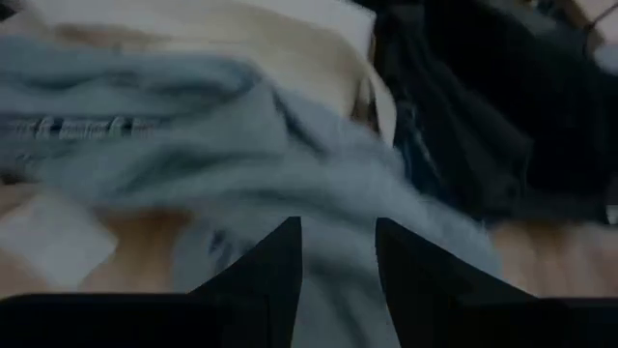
I'm trying to tell which is farther from the camera, the point at x=578, y=229 or the point at x=402, y=262. Answer in JSON. Answer: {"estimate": "point at x=578, y=229"}
I'm trying to tell which is farther from the camera, the point at x=356, y=31 or the point at x=217, y=22. Answer in JSON. Answer: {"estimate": "point at x=356, y=31"}
I'm trying to tell which is farther from the camera, the point at x=181, y=249 or the point at x=316, y=244. Answer in JSON. Answer: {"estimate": "point at x=181, y=249"}
depth from camera for the point at x=65, y=92
(in centimeters) Answer in JSON. Answer: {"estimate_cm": 17.8}
